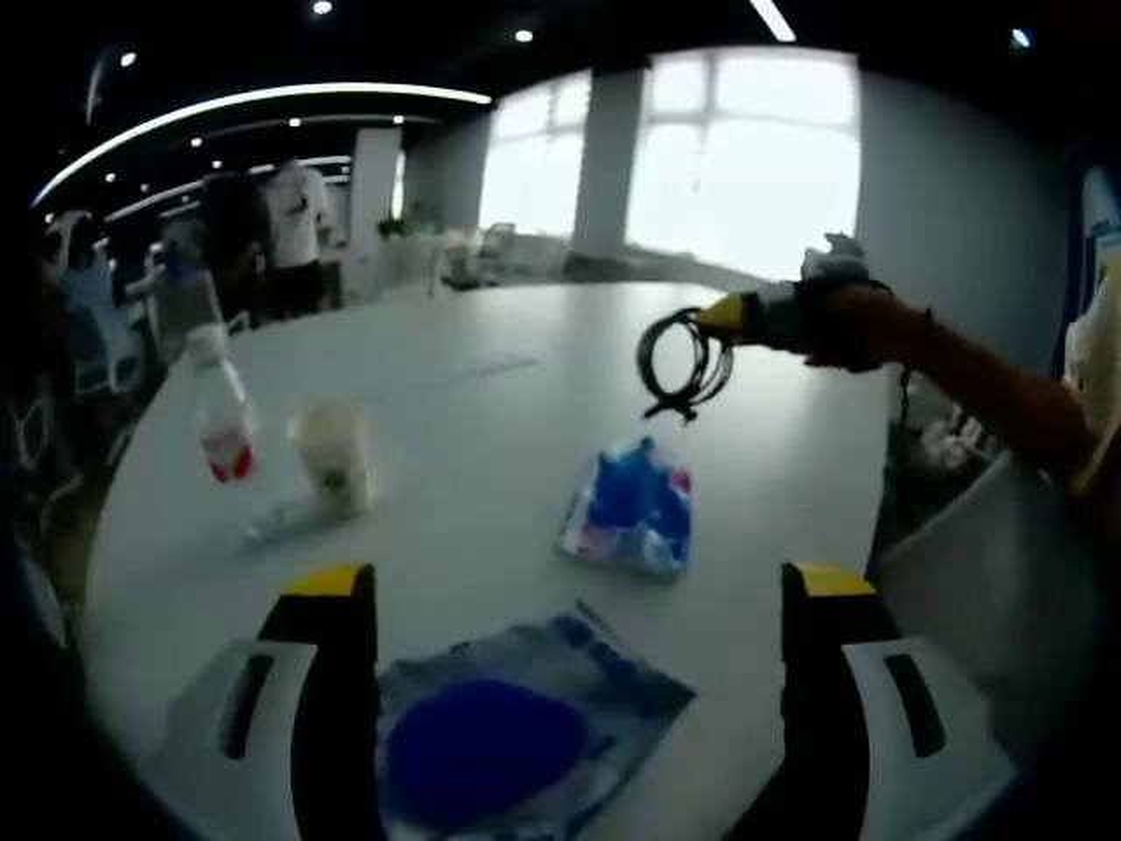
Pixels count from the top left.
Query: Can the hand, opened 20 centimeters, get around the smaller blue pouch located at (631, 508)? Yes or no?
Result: Yes
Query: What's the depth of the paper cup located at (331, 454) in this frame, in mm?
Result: 232 millimeters
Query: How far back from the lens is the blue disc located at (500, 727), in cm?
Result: 13.7 centimeters
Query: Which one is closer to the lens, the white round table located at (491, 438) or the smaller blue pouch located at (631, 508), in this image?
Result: The smaller blue pouch
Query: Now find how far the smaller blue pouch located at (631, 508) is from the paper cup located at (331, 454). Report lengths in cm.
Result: 24.1 centimeters
